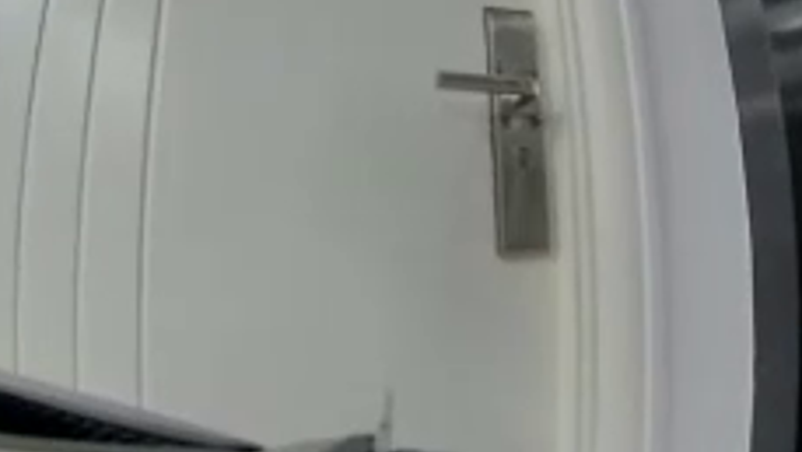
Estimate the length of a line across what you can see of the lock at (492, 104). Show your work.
Physical span ≈ 32.1 cm
Edge pixels: (484, 12), (506, 256)
Apparent span = √((506 - 484)² + (256 - 12)²) = 245 px
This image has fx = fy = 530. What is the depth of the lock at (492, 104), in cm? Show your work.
Depth = focal length · physical span / apparent span = 530 · 32.1 / 245 = 69.4 cm
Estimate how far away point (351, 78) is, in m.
0.646
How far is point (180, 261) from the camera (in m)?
0.582
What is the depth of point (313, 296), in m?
0.600
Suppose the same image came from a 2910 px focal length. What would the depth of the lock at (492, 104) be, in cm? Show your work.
Depth = focal length · physical span / apparent span = 2910 · 32.1 / 245 = 381.3 cm
